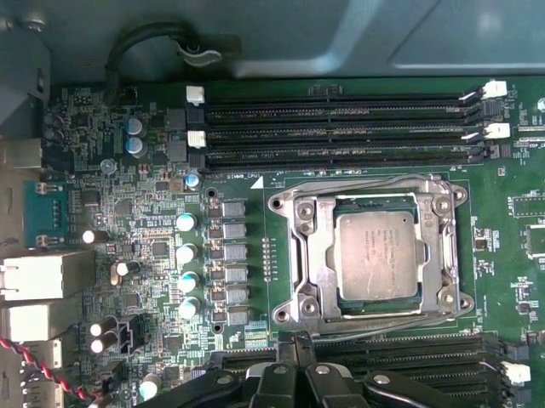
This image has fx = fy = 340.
* **the spot at 331,372 depth (from camera) (cm):** 11
* **the spot at 389,14 depth (from camera) (cm):** 12
* **the cpu cover @ 317,256 depth (from camera) (cm):** 16
* **the spot at 305,20 depth (from camera) (cm):** 13
* **the spot at 455,94 depth (from camera) (cm):** 17
